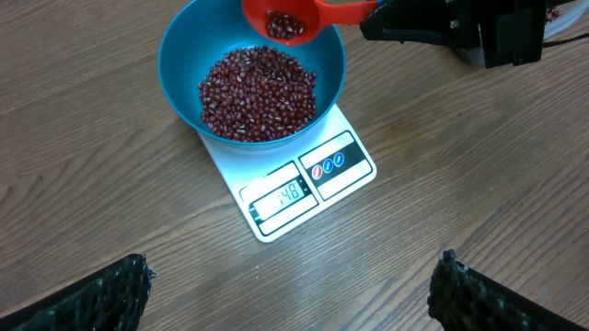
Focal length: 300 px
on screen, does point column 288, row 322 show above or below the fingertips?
Below.
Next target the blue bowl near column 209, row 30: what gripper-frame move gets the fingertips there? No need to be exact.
Left by 90 millimeters, up by 63 millimeters, forward by 270 millimeters.
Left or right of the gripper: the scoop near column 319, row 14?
Right.
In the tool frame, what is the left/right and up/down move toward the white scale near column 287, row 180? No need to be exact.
Left by 8 millimeters, down by 83 millimeters.
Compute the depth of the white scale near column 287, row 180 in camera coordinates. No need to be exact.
322 millimeters.
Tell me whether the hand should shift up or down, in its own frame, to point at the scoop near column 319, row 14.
Up.
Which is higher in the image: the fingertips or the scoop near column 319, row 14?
The scoop near column 319, row 14.
